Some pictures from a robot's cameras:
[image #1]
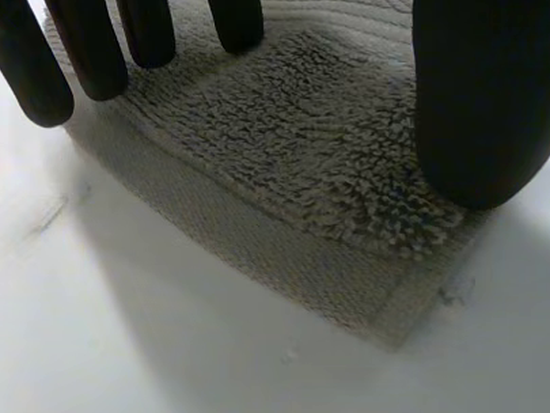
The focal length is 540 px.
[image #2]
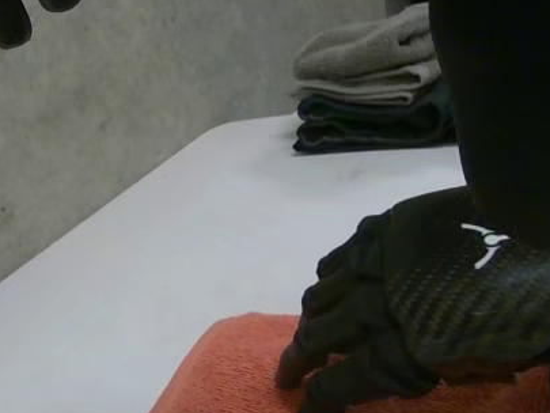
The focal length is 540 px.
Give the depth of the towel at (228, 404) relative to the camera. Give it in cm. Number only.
29.3
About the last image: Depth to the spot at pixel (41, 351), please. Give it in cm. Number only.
47.4
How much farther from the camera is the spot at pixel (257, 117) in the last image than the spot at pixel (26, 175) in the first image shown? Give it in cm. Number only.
92.1
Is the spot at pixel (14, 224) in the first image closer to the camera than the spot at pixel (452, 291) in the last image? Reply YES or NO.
YES
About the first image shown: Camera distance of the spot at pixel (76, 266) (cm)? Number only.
15.8
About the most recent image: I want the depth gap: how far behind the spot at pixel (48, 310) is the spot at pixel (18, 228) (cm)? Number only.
13.5
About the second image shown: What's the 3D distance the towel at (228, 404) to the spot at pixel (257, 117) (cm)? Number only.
86.7
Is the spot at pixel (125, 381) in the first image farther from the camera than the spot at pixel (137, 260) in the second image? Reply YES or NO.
NO
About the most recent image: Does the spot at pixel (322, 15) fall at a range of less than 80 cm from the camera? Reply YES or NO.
NO
